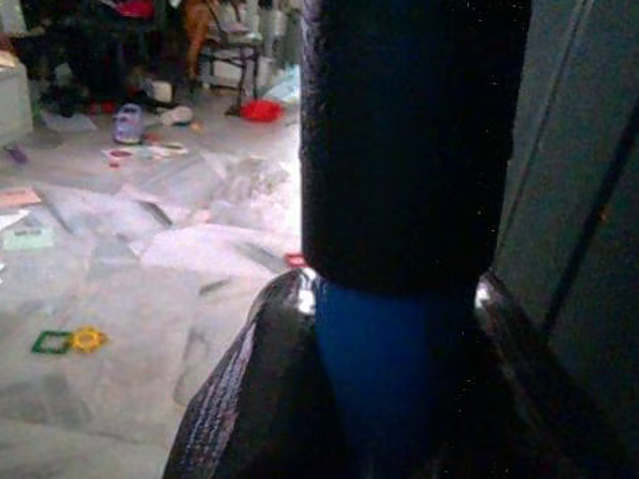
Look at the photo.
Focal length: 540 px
Operator: For the log: distance between the blue handle near (383, 363) and point (59, 394)?
1. 92.9 inches
2. 22.2 inches
3. 45.4 inches
4. 189.8 inches
Robot: 3. 45.4 inches
Operator: What's the depth of point (64, 391) in this frame?
1. 102.0 inches
2. 158.9 inches
3. 42.0 inches
4. 65.4 inches
Robot: 3. 42.0 inches
Operator: Compute the depth of the blue handle near (383, 363) in camera coordinates.
1. 5.3 inches
2. 2.5 inches
3. 7.8 inches
4. 3.6 inches
Robot: 2. 2.5 inches
Operator: Judging by depth only, is point (606, 48) nearer to the viewer than point (59, 394)?
1. Yes
2. No
Robot: 1. Yes
Operator: Is point (146, 423) at less than 20 inches from the camera?
1. No
2. Yes
Robot: 1. No
Operator: What depth does the camera see point (342, 463) at?
1. 1.5 inches
2. 5.0 inches
3. 2.7 inches
Robot: 3. 2.7 inches
Operator: Point (432, 431) — depth?
1. 1.3 inches
2. 2.7 inches
Robot: 2. 2.7 inches
